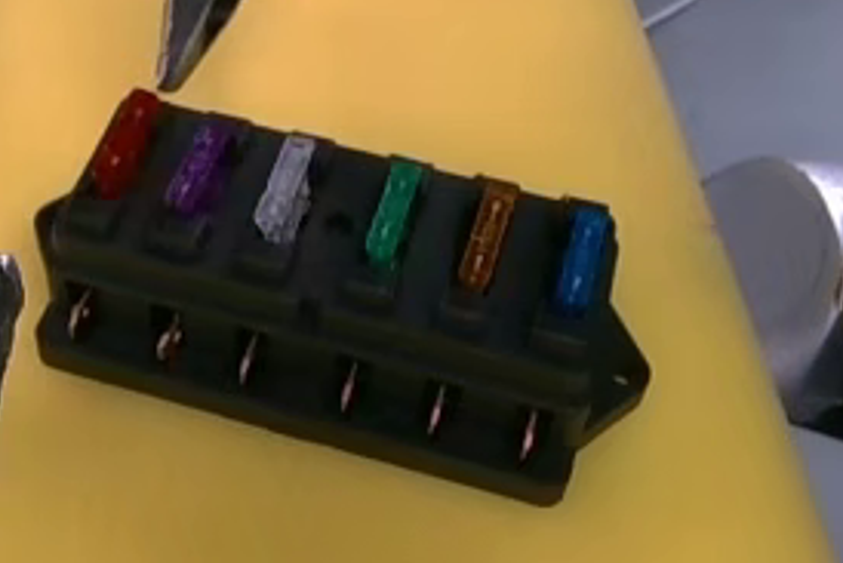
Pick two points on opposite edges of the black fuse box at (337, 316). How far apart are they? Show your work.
True size ≈ 4.8 cm
Edge pixels: (304, 436), (381, 157)
Size in the image = √((381 − 304)² + (436 − 157)²) = 289 px
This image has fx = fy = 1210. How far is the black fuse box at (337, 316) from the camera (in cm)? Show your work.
Depth = focal length × true size ÷ size in the image = 1210 × 4.8 ÷ 289 = 20.1 cm
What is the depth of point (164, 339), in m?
0.203
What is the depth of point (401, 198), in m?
0.197
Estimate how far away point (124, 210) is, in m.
0.198
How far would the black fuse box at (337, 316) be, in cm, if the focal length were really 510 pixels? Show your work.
Depth = focal length × true size ÷ size in the image = 510 × 4.8 ÷ 289 = 8.5 cm
